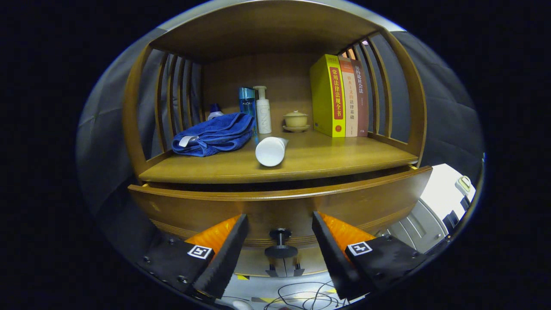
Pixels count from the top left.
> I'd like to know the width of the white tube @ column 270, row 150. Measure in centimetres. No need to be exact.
4 cm
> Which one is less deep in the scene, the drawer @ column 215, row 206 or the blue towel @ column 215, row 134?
the drawer
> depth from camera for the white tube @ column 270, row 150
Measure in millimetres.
186 mm
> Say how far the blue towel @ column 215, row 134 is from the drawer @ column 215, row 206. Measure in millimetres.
199 mm
